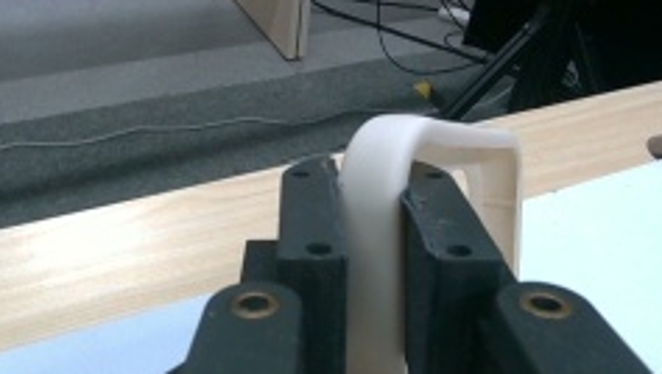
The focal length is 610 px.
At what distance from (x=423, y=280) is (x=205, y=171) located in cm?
129.6

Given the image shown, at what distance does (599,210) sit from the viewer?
303 mm

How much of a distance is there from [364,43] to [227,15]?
15.81 inches

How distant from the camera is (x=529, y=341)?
0.067m

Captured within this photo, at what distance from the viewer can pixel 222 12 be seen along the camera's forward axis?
164.2cm

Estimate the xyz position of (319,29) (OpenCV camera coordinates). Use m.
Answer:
(-0.035, -0.492, 1.876)

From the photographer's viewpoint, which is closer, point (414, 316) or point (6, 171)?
point (414, 316)

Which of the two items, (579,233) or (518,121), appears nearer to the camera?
(579,233)

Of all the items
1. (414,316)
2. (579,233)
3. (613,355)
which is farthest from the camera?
(579,233)

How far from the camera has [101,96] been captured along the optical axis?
1395 millimetres

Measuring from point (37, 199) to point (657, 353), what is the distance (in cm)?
123.2

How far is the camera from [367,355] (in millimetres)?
95

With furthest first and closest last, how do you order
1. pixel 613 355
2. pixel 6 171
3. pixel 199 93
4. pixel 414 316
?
pixel 199 93 → pixel 6 171 → pixel 414 316 → pixel 613 355

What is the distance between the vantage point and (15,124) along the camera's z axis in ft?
4.314

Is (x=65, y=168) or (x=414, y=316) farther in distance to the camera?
(x=65, y=168)

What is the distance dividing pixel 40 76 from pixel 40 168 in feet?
0.847

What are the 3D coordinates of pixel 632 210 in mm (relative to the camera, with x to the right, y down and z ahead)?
(145, 11, 296)

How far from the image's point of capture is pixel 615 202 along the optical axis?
30.3cm

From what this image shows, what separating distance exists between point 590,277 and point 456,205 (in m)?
0.209

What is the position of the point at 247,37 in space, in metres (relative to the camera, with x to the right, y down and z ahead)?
(-0.238, -0.425, 1.704)

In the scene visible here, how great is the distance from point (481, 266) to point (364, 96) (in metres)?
1.505

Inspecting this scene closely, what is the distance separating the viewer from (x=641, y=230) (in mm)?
287

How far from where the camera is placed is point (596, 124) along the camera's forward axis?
0.379 meters
